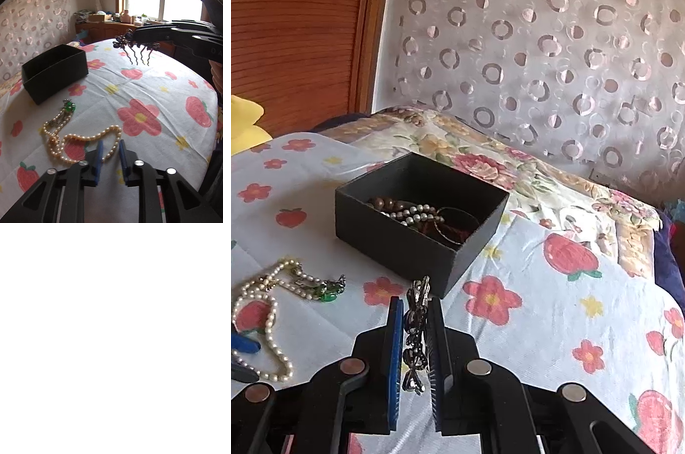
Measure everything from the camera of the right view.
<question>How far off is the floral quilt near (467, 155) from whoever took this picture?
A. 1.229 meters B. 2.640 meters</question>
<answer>A</answer>
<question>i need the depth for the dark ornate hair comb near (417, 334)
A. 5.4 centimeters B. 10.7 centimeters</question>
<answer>B</answer>
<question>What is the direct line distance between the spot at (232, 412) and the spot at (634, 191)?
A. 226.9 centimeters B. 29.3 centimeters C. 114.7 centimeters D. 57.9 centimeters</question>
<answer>A</answer>
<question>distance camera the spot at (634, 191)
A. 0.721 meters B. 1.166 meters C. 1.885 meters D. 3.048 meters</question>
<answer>C</answer>
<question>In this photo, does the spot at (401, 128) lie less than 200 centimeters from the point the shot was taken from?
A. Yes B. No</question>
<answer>A</answer>
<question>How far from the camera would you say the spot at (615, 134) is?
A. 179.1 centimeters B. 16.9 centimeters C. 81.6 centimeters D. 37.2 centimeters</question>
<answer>A</answer>
